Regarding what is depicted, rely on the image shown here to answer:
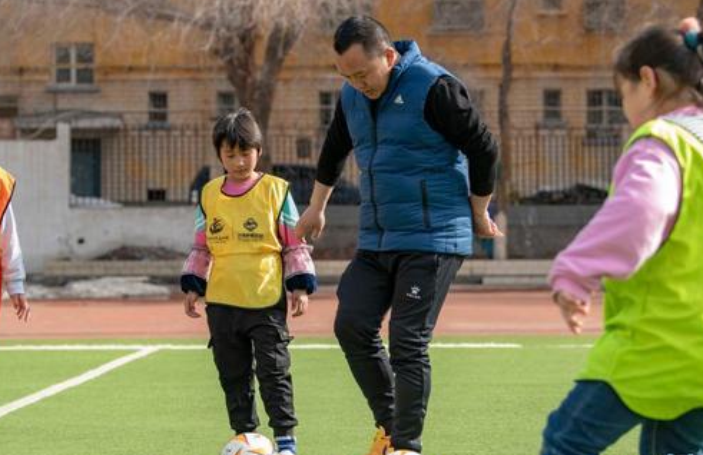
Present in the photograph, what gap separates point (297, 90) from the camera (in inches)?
1728

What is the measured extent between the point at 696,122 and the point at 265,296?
3.16 metres

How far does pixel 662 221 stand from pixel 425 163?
2601mm

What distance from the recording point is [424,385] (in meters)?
6.54

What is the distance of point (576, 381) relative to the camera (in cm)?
439

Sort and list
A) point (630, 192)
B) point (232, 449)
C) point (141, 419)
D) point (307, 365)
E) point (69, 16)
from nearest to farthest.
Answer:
point (630, 192)
point (232, 449)
point (141, 419)
point (307, 365)
point (69, 16)

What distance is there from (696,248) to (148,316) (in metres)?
16.1

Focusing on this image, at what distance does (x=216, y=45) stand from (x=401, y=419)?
811 inches

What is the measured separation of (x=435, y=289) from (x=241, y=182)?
1.26 m

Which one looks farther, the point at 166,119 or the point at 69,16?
the point at 166,119

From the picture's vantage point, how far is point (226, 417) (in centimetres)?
933

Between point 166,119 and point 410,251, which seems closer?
point 410,251

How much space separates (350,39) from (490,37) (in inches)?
1574

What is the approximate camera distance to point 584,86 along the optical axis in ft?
155

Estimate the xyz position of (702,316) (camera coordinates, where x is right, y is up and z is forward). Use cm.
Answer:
(97, -25, 422)

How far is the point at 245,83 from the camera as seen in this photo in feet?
92.0

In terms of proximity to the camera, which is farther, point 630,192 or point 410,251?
point 410,251

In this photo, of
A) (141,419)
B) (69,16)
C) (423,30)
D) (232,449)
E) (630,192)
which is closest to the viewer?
(630,192)

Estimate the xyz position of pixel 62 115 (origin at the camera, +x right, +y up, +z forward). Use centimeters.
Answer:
(-883, 343, 4630)

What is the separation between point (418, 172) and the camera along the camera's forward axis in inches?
264

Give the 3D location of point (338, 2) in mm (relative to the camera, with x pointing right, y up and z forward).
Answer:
(-222, 3890, 26188)

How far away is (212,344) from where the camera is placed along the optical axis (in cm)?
725

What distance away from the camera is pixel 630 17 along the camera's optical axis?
3010cm
